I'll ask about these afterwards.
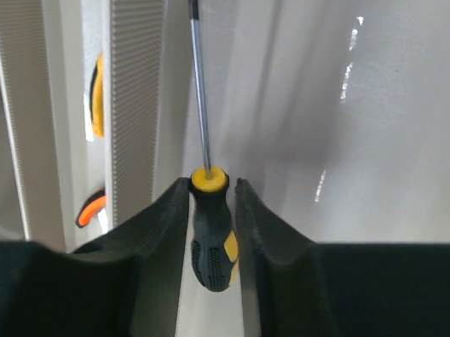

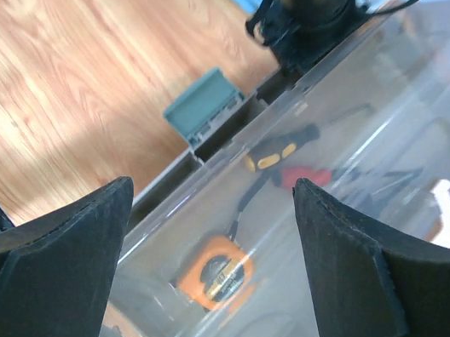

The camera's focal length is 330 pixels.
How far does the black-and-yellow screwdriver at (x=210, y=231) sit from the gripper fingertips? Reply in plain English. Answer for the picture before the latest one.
Straight-line range from the fingertips to the black-and-yellow screwdriver at (x=210, y=231): 0.019 m.
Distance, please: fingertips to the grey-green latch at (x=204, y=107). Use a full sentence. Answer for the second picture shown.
Measured from the fingertips, the grey-green latch at (x=204, y=107) is 0.248 m away.
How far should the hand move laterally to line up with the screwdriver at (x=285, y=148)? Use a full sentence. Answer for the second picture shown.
Measured left/right from the fingertips, the screwdriver at (x=285, y=148) sits 0.060 m to the right.
